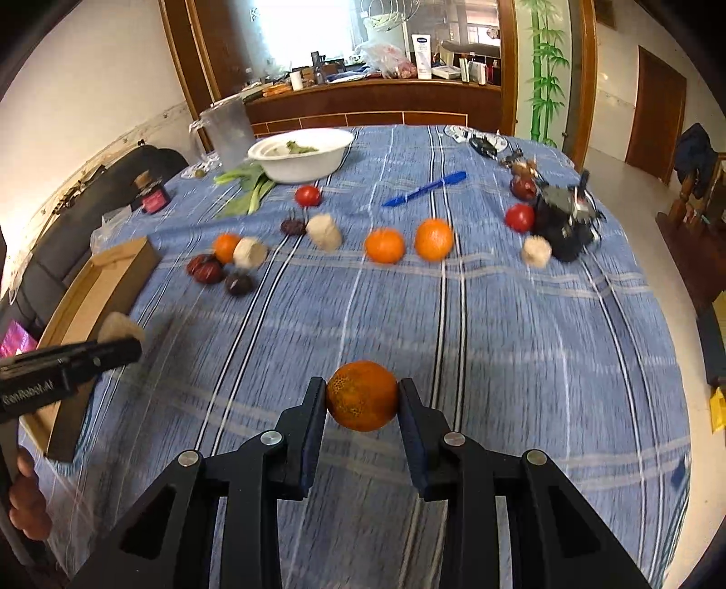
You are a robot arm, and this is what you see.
I'd like the distance from the camera to the orange at (361, 394). Answer in m.
About 0.104 m.

I'd like the distance from the camera to the cloth at (499, 340). Answer in m.
About 0.174 m.

I'd like the distance from the camera to pixel (438, 344). Answer in m.
About 0.182 m.

I'd like the distance from the camera to pixel (423, 524). Answer in m.
About 0.114 m.

I'd like the distance from the camera to pixel (199, 296). Answer in m.
About 0.246 m.

I'd like the distance from the camera to pixel (414, 254). Answer in m.
About 0.238 m.

